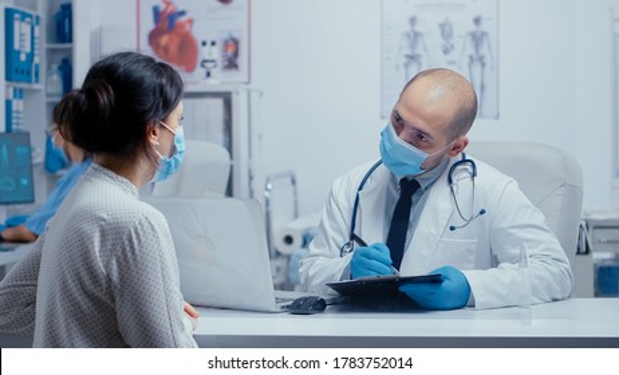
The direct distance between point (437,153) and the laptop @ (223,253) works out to 62 cm.
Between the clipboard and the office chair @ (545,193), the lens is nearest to the clipboard.
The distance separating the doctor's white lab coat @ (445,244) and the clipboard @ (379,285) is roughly 43 cm.
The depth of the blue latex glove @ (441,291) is 277 cm.
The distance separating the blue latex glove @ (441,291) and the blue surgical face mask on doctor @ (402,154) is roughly 42 cm.
